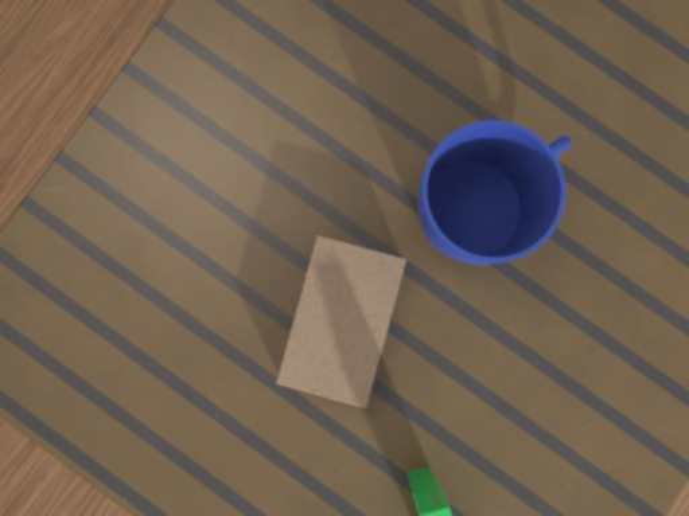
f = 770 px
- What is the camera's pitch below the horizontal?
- Roughly 86°
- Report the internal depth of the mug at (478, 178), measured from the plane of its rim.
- Roughly 9.8 cm
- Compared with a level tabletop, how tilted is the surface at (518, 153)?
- Roughly 87°
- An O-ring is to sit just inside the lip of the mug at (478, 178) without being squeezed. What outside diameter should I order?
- Roughly 8.9 cm
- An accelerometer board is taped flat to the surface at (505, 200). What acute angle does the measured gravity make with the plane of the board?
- Roughly 90°
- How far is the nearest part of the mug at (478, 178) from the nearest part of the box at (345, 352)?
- Roughly 2.3 cm
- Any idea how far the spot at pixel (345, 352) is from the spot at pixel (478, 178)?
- Roughly 17.7 cm
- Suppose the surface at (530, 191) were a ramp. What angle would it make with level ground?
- Roughly 85°
